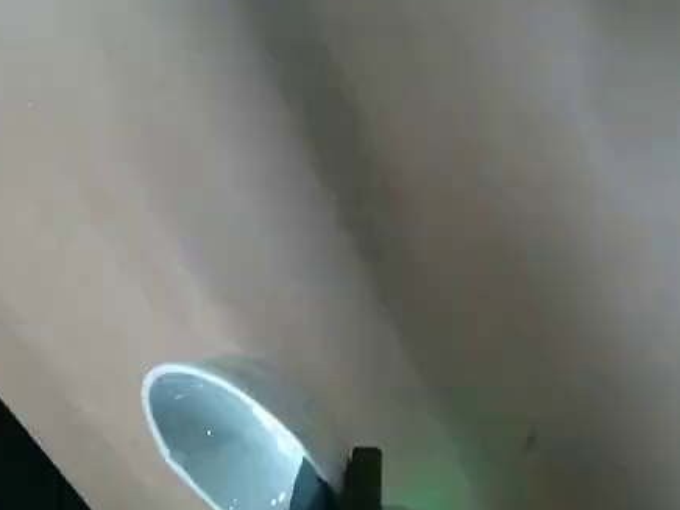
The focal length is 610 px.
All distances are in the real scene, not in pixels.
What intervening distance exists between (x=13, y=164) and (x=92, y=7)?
223 millimetres

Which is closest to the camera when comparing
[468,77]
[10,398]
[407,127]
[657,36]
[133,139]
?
[657,36]

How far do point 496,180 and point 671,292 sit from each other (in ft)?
0.29

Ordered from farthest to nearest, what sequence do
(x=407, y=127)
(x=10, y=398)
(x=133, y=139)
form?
(x=10, y=398), (x=133, y=139), (x=407, y=127)

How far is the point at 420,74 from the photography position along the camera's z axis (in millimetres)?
262

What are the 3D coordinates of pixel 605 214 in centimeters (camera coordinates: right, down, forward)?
(11.1, -1.7, 24.6)

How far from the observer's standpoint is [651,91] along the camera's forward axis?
0.21 meters

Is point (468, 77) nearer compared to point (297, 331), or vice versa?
point (468, 77)

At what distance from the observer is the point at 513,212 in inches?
10.68

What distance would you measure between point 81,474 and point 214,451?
94.3cm

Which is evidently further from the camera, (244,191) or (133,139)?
(133,139)

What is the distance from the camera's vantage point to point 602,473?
1.062 feet

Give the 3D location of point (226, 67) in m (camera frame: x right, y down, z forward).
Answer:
(-0.060, -0.100, 0.328)

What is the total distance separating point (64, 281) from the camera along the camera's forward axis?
60.3cm

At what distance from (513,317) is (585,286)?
4.5cm

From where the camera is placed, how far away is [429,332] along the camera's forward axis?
34.4 cm

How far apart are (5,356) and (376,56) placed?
2.617 feet

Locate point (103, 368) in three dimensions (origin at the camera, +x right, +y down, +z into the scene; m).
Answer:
(-0.256, 0.124, 0.671)

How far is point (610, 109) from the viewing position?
0.732ft

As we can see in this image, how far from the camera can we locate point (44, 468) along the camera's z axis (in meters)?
1.08

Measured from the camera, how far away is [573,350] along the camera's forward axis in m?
0.29

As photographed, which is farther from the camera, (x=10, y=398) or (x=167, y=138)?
(x=10, y=398)

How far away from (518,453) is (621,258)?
15.7 cm
